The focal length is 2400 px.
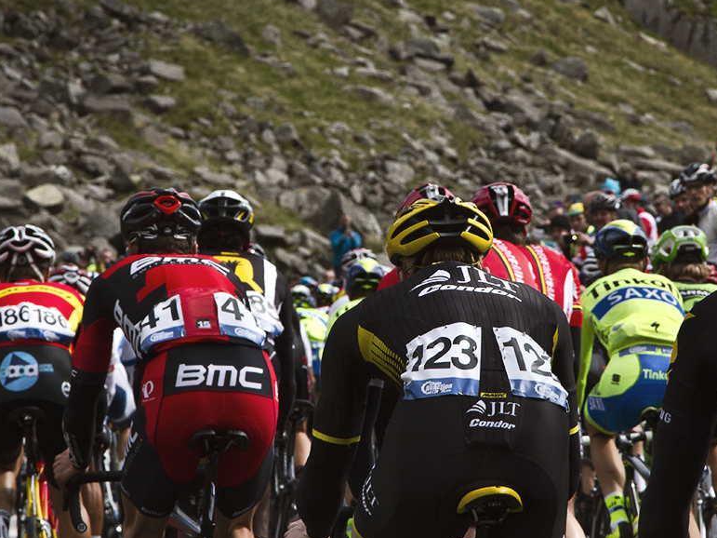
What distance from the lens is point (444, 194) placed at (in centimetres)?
804

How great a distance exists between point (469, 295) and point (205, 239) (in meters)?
6.47

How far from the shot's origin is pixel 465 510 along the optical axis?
21.4 feet

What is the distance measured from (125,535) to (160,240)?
1.59m

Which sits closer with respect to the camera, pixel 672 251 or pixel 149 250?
pixel 149 250

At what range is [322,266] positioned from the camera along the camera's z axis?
78102 mm

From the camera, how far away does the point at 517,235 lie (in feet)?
39.8

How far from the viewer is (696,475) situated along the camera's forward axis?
5732 mm

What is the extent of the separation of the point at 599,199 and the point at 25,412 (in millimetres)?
10100

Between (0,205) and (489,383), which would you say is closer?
(489,383)

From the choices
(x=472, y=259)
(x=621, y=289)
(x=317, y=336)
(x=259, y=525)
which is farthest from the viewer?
(x=317, y=336)

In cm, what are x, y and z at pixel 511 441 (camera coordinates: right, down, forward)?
(43, 48, 669)

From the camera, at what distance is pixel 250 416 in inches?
363

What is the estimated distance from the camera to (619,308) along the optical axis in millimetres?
13161

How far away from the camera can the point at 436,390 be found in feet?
22.2

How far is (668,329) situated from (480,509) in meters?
6.35

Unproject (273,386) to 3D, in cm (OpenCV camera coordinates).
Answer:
(-34, 47, 957)

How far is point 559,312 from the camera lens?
753cm

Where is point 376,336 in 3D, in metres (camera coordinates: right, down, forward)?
(0.05, 0.20, 7.13)

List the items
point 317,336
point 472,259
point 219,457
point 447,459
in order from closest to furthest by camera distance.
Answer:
1. point 447,459
2. point 472,259
3. point 219,457
4. point 317,336

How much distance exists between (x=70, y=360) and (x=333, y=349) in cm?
627

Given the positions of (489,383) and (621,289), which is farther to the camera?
(621,289)

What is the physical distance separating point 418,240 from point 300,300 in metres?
20.6
